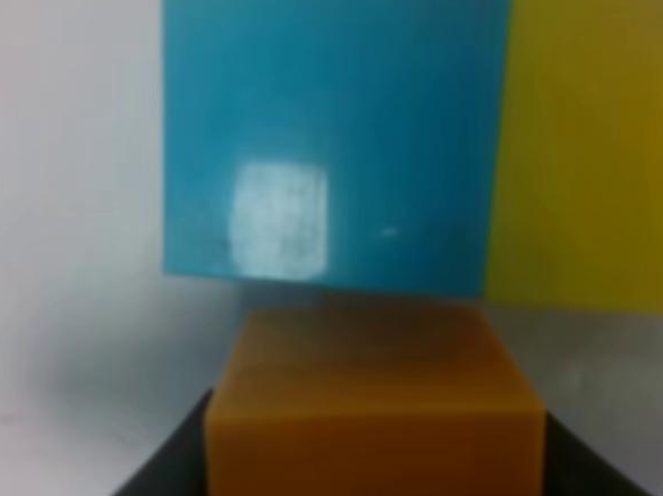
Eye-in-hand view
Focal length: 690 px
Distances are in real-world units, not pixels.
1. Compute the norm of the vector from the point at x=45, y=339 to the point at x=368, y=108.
Approximately 0.086 meters.
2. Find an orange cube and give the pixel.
x=372, y=408
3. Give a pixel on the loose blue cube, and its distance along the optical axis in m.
x=330, y=121, 0.086 meters
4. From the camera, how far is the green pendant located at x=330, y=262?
Not in frame.
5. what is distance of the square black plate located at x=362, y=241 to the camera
No square black plate in this image.
